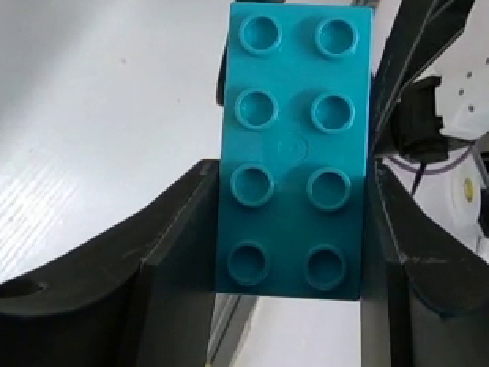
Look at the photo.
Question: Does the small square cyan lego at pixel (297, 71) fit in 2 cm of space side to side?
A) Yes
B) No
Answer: B

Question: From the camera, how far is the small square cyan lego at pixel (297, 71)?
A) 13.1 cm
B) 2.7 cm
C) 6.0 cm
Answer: A

